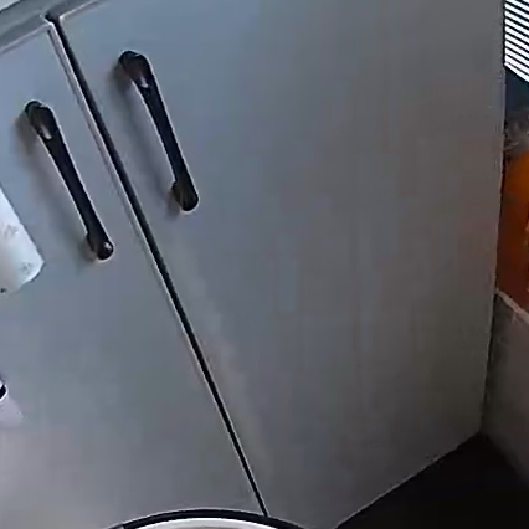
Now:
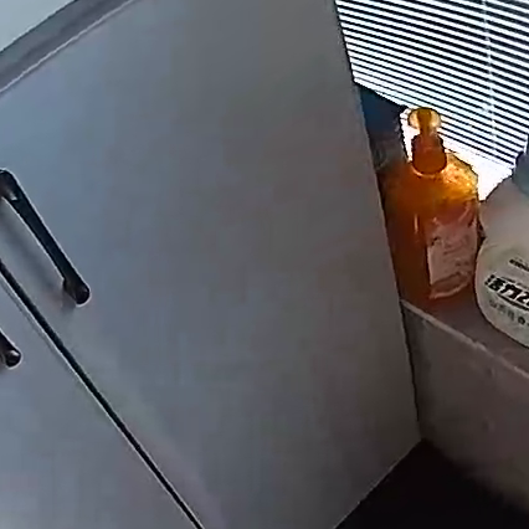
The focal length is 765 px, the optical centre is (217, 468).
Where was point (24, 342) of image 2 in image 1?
[119, 236]
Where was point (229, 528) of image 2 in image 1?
[274, 476]
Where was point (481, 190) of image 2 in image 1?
out of view
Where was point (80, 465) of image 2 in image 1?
[144, 377]
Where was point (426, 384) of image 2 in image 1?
[499, 377]
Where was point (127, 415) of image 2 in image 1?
[204, 337]
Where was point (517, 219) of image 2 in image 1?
out of view
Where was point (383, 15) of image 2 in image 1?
out of view
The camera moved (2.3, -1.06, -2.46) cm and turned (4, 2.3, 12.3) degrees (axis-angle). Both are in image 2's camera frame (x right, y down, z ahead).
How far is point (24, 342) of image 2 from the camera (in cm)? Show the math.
In image 1: (119, 236)
Lens distortion: too large to triangulate
Estimated depth ≈ 51.8 cm
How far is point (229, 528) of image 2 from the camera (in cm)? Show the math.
In image 1: (274, 476)
Lens distortion: small
Without the rotation = (274, 476) rotated by (-4, -2.3, -12.3) degrees = (250, 520)
Shift in x = 250 − 229 = 21 px
Pixels from centre = 250 − 217 = 33 px
Depth = (focal length × move right − pixels from centre × move ahead) / shift = (765 × 2.3 − 33 × (-2.46)) / 21 = (1759.5 − (-81.18)) / 21 = 1840.68 / 21 = 87.7 cm
